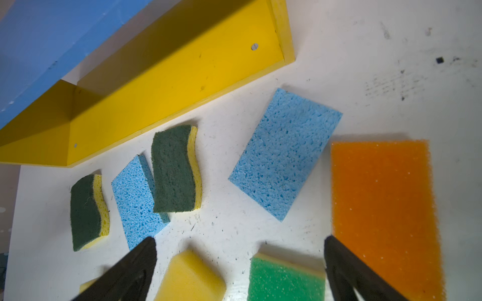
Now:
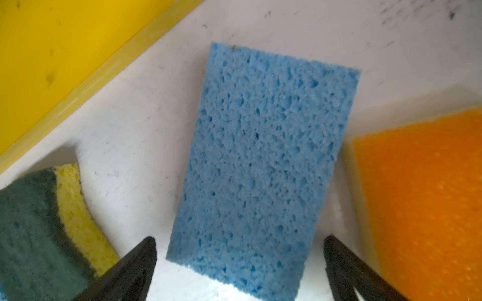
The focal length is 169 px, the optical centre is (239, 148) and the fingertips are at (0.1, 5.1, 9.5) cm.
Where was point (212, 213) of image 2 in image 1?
[255, 163]
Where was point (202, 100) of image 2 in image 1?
[266, 111]
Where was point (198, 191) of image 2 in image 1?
[252, 151]
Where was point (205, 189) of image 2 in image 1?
[255, 151]
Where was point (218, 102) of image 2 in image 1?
[273, 113]
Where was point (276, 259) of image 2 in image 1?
[280, 192]
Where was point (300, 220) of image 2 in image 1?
[297, 176]
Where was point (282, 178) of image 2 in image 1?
[293, 154]
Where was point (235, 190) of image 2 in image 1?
[269, 154]
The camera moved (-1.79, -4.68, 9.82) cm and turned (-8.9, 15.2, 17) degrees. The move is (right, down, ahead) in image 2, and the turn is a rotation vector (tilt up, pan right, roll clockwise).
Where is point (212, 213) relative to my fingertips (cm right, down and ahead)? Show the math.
In image 1: (255, 163)
Lens distortion: small
With the camera's turn undone = (255, 163) rotated by (8.9, -15.2, -17) degrees = (210, 138)
Disparity in y = 138 − 213 = -75 px
Pixels from centre = 138 − 148 = -10 px
Depth = (focal length × move down − pixels from centre × move ahead) ÷ disparity = (169 × (-4.68) − (-10) × 9.82) ÷ (-75) = (-790.92 − (-98.2)) ÷ (-75) = -692.72 ÷ (-75) = 9.2 cm
Right of the camera ≈ -1.5 cm
Down from the camera ≈ 3.3 cm
Offset = (right, down, depth) − fingertips = (-1.5, 3.3, 9.2) − (0.1, 5.1, 9.5) = (-1.6, -1.8, -0.3) cm
Between the fingers? maybe
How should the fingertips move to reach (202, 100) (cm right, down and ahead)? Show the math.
In image 1: (266, 111)
Lens distortion: small
With the camera's turn undone = (266, 111) rotated by (8.9, -15.2, -17) degrees = (205, 83)
Disparity in y = 83 − 100 = -17 px
Pixels from centre = 83 − 148 = -65 px
Depth = (focal length × move down − pixels from centre × move ahead) ÷ disparity = (169 × (-4.68) − (-65) × 9.82) ÷ (-17) = (-790.92 − (-638.3)) ÷ (-17) = -152.62 ÷ (-17) = 9.0 cm
Right of the camera ≈ -2.0 cm
Down from the camera ≈ -2.4 cm
Offset = (right, down, depth) − fingertips = (-2.0, -2.4, 9.0) − (0.1, 5.1, 9.5) = (-2.1, -7.5, -0.5) cm
Between the fingers? no
